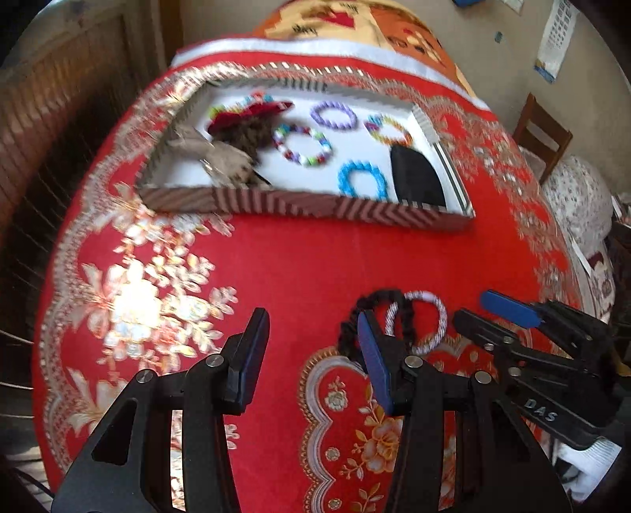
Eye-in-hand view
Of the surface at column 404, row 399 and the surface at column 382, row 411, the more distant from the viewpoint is the surface at column 382, row 411.
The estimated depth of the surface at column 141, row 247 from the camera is 0.182 m.
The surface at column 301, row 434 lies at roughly 0.140 m from the camera.
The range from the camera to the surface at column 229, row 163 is 0.189 m.
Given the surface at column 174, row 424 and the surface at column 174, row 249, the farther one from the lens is the surface at column 174, row 249.
